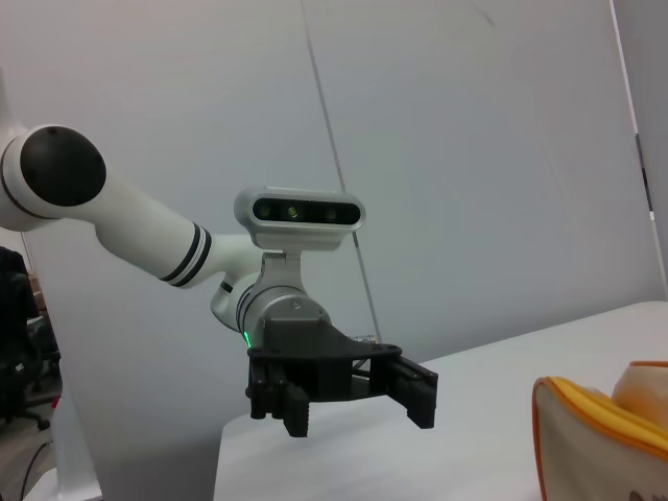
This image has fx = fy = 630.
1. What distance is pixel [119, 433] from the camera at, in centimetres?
85.3 centimetres
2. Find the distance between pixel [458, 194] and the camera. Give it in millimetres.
898 millimetres
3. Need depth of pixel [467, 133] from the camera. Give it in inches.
35.0 inches
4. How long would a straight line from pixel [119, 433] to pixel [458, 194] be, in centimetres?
56.8 centimetres
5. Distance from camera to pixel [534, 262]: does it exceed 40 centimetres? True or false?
true
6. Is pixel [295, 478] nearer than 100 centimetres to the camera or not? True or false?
true
